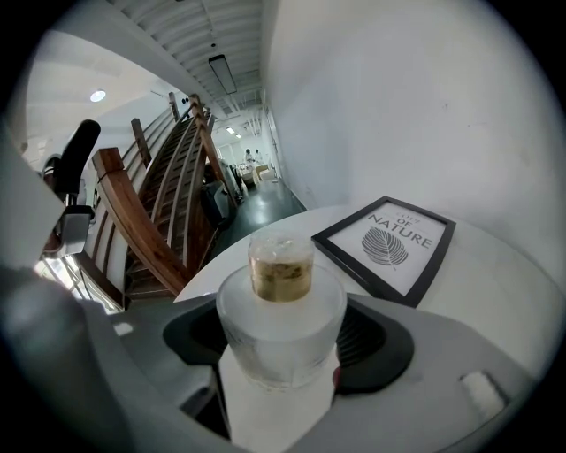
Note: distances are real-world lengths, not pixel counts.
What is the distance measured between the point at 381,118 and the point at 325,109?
0.406m

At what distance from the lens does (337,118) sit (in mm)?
521

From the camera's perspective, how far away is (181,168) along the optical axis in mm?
1241

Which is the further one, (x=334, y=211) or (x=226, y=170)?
(x=226, y=170)

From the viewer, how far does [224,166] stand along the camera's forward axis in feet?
8.166

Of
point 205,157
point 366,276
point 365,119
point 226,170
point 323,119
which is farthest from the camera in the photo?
point 226,170

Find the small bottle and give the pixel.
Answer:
(281, 319)

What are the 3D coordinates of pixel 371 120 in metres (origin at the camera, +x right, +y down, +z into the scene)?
(0.314, -0.370, 0.344)

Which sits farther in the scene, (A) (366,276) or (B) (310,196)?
(B) (310,196)

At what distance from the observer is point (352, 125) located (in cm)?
44.9

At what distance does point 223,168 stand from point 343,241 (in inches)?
109.40

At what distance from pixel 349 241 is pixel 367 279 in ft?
0.204

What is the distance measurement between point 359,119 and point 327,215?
467 mm

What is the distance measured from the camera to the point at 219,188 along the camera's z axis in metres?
1.941

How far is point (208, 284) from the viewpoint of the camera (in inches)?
7.10

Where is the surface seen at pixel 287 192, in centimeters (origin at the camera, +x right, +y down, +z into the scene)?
(11.8, -73.7, 286.3)

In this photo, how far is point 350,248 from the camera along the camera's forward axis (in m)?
0.159

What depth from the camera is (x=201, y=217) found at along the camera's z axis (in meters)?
1.573
